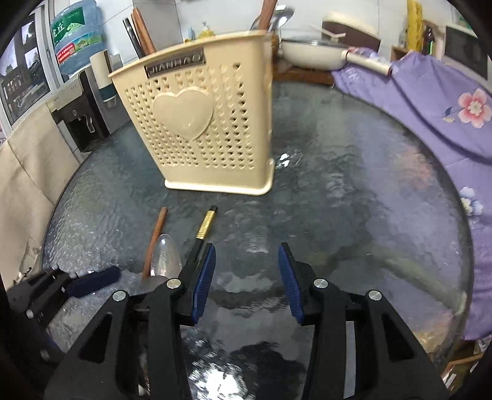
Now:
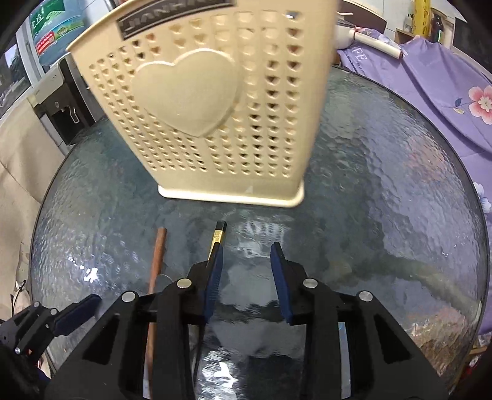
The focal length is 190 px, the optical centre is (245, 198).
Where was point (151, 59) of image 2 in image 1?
[164, 91]
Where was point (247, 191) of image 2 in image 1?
[227, 182]
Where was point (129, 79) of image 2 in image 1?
[150, 102]
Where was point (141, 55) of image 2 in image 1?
[159, 89]
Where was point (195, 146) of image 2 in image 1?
[190, 146]
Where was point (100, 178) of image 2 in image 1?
[117, 176]
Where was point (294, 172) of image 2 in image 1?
[256, 165]
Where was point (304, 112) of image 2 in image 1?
[252, 122]
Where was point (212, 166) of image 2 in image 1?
[201, 162]
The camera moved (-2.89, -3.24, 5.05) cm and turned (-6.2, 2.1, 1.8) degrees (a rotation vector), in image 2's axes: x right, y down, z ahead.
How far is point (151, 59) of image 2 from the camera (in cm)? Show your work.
Match in image 1: (164, 91)
Lens distortion: too large to triangulate
Depth by eye: about 6.0 cm
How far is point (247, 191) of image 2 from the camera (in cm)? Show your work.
Match in image 1: (227, 182)
Lens distortion: small
Corrected for the turn = (227, 182) rotated by (6.2, -2.1, -1.8) degrees = (219, 162)
Shift in y = 162 - 191 = -29 px
Pixels from centre = 162 - 198 = -36 px
Depth = (focal length * move down - pixels from centre * move ahead) / shift = (190 * (-3.24) - (-36) * 5.05) / (-29) = (-615.6 - (-181.8)) / (-29) = -433.8 / (-29) = 15.0 cm
